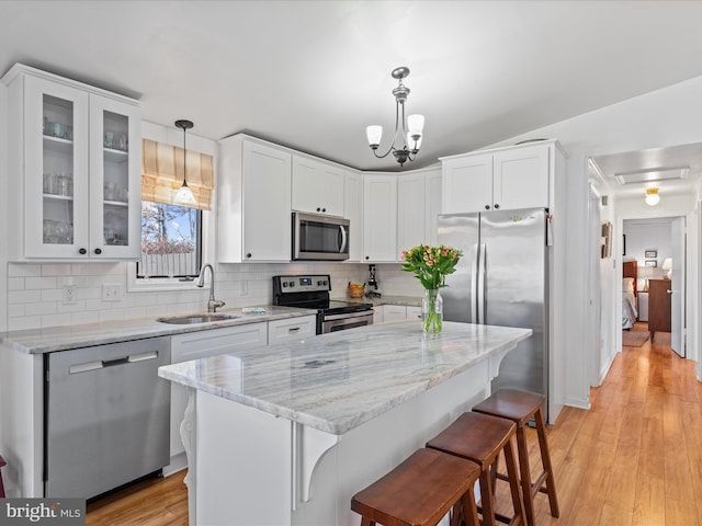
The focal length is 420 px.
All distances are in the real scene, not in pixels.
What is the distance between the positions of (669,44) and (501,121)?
1270 mm

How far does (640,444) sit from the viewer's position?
311cm

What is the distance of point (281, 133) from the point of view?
3598 millimetres

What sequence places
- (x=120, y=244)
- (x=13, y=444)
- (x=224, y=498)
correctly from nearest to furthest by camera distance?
(x=224, y=498)
(x=13, y=444)
(x=120, y=244)

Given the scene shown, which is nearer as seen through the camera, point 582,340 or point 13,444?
point 13,444

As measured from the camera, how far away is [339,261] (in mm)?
4363

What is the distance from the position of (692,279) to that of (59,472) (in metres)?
6.83

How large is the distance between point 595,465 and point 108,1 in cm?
385

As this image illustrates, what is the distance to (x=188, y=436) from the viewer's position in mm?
1589

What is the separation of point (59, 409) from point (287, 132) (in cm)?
257

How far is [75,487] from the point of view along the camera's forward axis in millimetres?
2137

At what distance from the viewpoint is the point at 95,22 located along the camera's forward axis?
2014 millimetres

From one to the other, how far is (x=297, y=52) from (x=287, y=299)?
2258 mm

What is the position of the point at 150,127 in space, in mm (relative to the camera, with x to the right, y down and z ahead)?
(-1495, -1012, 3104)

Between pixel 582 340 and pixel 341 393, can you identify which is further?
pixel 582 340

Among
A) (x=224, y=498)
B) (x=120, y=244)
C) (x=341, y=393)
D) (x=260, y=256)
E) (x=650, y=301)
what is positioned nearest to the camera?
(x=341, y=393)

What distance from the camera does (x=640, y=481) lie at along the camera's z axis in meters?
2.57

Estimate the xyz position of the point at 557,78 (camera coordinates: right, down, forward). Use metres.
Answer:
(1.58, -1.42, 3.18)

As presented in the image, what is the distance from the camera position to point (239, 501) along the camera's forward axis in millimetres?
1424

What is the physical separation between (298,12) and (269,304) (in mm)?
2556

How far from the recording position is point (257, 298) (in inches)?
152

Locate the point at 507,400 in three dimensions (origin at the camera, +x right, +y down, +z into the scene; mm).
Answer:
(818, 721, 2176)

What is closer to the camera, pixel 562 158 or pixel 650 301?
pixel 562 158
